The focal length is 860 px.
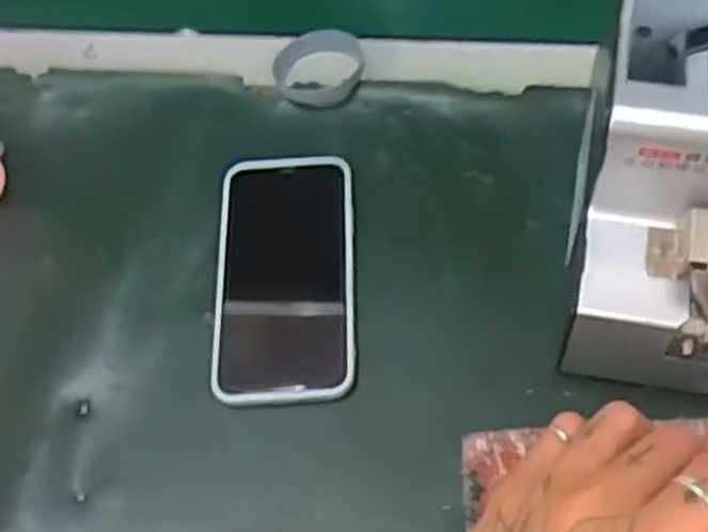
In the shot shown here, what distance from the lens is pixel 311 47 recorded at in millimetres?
539

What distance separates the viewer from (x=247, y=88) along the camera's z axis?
21.67 inches

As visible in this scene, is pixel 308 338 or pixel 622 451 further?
pixel 308 338

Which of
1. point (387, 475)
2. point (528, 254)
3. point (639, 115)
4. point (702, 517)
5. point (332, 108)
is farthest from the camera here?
point (332, 108)

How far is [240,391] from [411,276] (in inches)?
4.43

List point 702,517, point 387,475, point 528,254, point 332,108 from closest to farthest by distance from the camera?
point 702,517 → point 387,475 → point 528,254 → point 332,108

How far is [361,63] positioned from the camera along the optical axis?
0.534m

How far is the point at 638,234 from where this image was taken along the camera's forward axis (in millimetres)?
385

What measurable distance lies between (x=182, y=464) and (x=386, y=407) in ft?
0.348

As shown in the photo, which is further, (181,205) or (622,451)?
(181,205)

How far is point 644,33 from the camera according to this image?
0.404 metres

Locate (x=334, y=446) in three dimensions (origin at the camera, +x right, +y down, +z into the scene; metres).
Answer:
(-0.009, 0.091, 0.441)

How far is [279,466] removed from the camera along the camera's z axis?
440mm

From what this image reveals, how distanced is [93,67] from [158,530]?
296 mm

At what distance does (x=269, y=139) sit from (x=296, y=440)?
18.9cm

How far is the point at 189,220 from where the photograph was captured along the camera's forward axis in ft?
1.660

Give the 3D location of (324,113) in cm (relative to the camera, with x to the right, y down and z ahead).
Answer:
(-1.8, -9.4, 53.3)

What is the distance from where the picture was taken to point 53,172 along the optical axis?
532 mm

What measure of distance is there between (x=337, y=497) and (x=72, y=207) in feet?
0.778

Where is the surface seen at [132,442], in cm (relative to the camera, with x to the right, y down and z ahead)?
(-11.2, 9.0, 45.1)

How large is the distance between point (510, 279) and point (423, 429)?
0.098m

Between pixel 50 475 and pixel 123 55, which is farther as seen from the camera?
pixel 123 55

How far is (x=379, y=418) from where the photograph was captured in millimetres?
446
